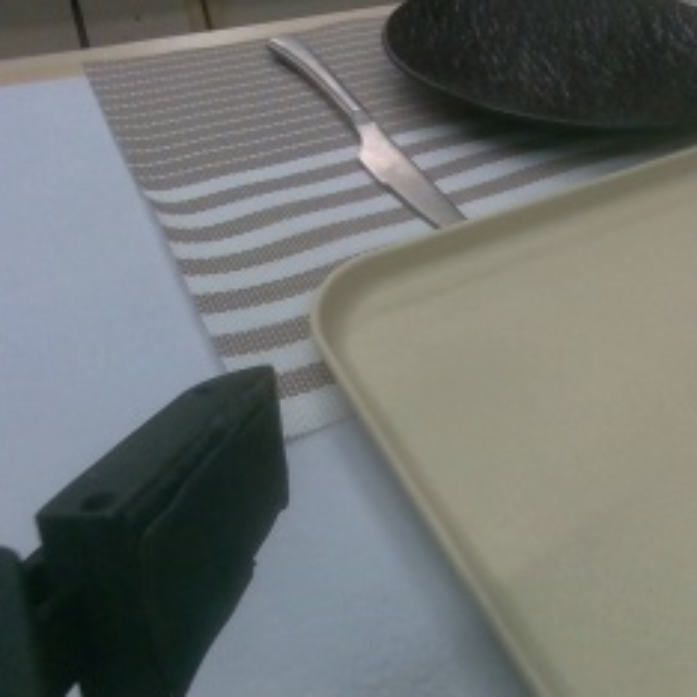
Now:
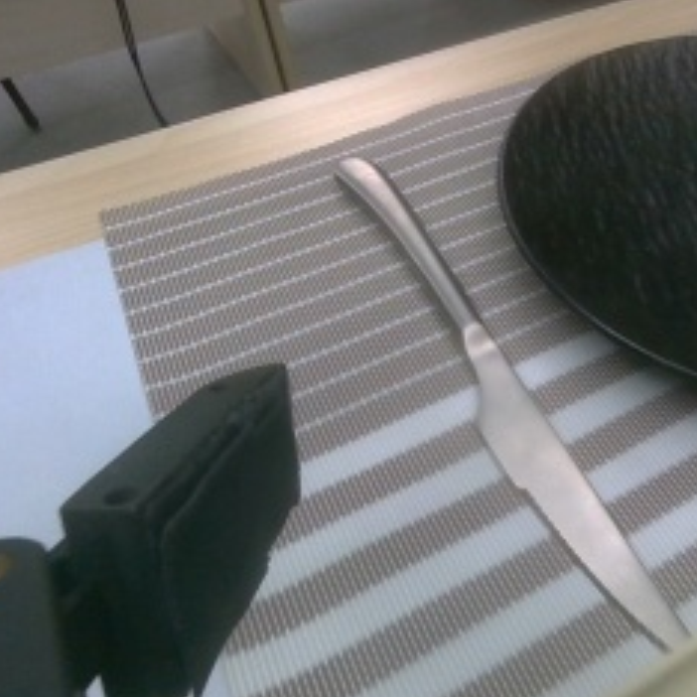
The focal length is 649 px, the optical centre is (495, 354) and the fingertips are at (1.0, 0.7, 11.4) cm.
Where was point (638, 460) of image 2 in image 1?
[471, 175]
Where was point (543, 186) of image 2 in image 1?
[416, 40]
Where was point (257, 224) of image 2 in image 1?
[207, 72]
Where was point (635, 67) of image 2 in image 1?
out of view
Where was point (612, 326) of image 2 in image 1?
[467, 95]
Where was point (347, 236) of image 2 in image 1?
[273, 79]
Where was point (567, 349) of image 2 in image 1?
[429, 130]
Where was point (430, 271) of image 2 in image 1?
[332, 90]
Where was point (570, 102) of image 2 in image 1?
[441, 4]
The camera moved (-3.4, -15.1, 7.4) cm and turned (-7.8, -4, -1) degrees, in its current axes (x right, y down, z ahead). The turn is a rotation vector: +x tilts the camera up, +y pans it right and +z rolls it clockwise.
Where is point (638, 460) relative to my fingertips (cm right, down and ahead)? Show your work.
Match in image 1: (471, 175)
Lens distortion: small
Corrected for the turn = (471, 175) rotated by (7.8, 4, 1) degrees = (520, 76)
Shift in y = 76 − 460 = -384 px
Pixels from centre = 76 − 354 = -278 px
Depth = (focal length × move down − pixels from centre × move ahead) / shift = (649 × (-15.1) − (-278) × 7.4) / (-384) = (-9799.9 − (-2057.2)) / (-384) = -7742.7 / (-384) = 20.2 cm
Right of the camera = (x − centre x) × depth / focal length = (638 − 495) × 20.2 / 649 = 4.5 cm
Down from the camera = (y − centre y) × depth / focal length = (460 − 354) × 20.2 / 649 = 3.3 cm
From the fingertips = (right, down, depth) − fingertips = (4.5, 3.3, 20.2) − (1.0, 0.7, 11.4) = (3.5, 2.6, 8.8) cm
Between the fingers? no
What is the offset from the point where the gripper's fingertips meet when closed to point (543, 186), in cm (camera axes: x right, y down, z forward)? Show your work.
Match in image 1: (416, 40)
Lens distortion: small
Corrected for the turn = (416, 40) rotated by (7.8, 4, 1) degrees = (464, -76)
Shift in y = -76 − 186 = -262 px
Pixels from centre = -76 − 354 = -430 px
Depth = (focal length × move down − pixels from centre × move ahead) / shift = (649 × (-15.1) − (-430) × 7.4) / (-262) = (-9799.9 − (-3182)) / (-262) = -6617.9 / (-262) = 25.3 cm
Right of the camera = (x − centre x) × depth / focal length = (543 − 495) × 25.3 / 649 = 1.9 cm
Down from the camera = (y − centre y) × depth / focal length = (186 − 354) × 25.3 / 649 = -6.5 cm
From the fingertips = (right, down, depth) − fingertips = (1.9, -6.5, 25.3) − (1.0, 0.7, 11.4) = (0.9, -7.2, 13.9) cm
Between the fingers? no
